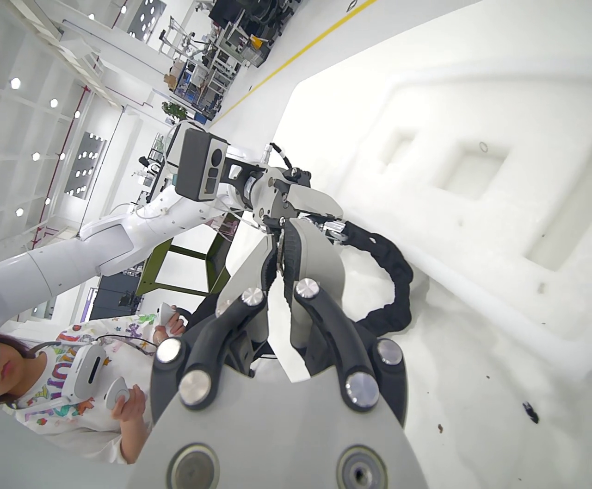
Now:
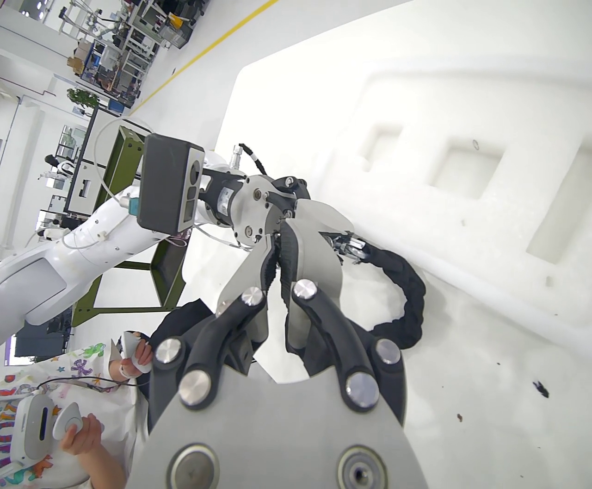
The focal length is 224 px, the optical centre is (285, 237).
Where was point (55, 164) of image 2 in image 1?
[146, 164]
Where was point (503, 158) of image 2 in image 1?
[506, 160]
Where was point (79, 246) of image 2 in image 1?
[146, 217]
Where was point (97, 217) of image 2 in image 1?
[162, 196]
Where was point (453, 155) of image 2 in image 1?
[465, 160]
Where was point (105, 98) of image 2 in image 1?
[192, 111]
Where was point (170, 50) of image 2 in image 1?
[249, 69]
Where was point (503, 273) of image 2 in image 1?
[493, 275]
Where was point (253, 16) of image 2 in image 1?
[324, 36]
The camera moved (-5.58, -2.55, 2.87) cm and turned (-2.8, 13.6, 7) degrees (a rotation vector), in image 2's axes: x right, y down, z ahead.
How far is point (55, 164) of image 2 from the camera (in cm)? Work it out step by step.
In image 1: (146, 164)
Lens distortion: too large to triangulate
Depth by eye ~ 394.0 cm
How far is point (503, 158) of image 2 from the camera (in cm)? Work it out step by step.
In image 1: (506, 160)
Lens distortion: too large to triangulate
Depth by eye ~ 17.5 cm
